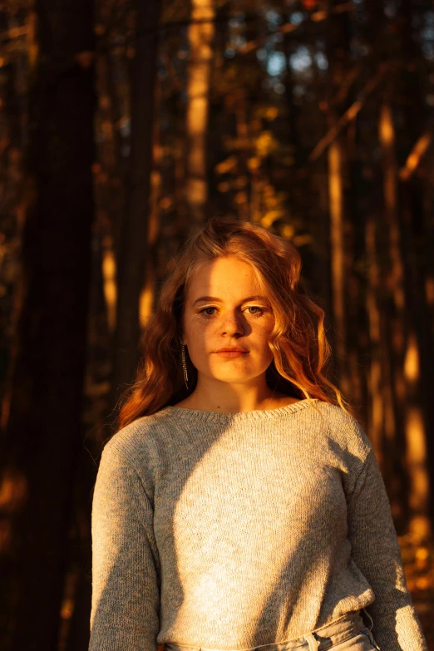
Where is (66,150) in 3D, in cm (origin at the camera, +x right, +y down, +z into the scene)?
(-103, -120, 606)

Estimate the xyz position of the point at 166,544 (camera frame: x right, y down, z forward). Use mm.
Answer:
(-148, 644, 2594)

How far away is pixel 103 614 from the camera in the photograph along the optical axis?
2494 millimetres

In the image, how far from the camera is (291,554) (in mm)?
2578

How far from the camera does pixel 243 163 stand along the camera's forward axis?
51.9ft

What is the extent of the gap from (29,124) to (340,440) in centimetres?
414

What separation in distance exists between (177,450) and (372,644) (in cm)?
85

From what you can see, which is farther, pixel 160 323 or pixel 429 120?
pixel 429 120

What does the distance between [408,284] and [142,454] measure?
58.0 feet

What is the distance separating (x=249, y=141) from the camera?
1420 cm

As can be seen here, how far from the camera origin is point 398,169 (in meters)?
16.5

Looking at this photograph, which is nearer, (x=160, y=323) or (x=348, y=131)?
(x=160, y=323)

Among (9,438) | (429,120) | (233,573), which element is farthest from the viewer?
(429,120)

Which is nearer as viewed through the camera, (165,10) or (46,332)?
(46,332)

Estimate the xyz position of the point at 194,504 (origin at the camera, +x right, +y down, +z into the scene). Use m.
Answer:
(-0.07, 0.53, 2.63)

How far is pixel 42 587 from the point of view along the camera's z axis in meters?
5.84

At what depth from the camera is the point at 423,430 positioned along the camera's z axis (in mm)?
15164

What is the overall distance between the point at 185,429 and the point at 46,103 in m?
3.88

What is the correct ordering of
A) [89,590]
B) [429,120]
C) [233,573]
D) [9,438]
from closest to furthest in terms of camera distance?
[233,573] → [9,438] → [89,590] → [429,120]

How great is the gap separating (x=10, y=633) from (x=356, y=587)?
3.58 m

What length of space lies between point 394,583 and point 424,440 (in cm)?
1270

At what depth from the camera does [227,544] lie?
2.55 meters

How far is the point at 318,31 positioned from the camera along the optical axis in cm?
1636
